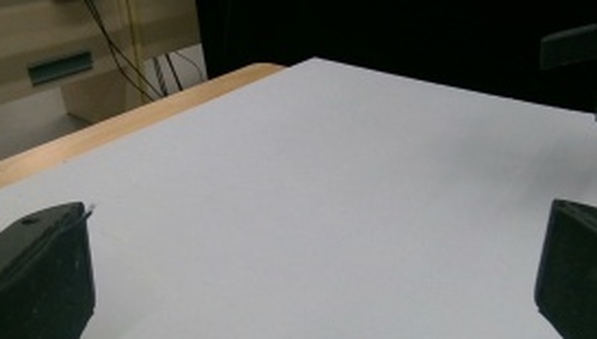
- What's the camera depth reading for point column 344, row 227? Report lengths in inches. A rough figure will do. Digits only.
= 13
- I'm checking: point column 176, row 183 further than 20 in from the camera?
= No.
- How far does point column 363, row 153 lie from the point of view of this shot? Report lengths in inches. A rough figure will do. Digits only.
= 17
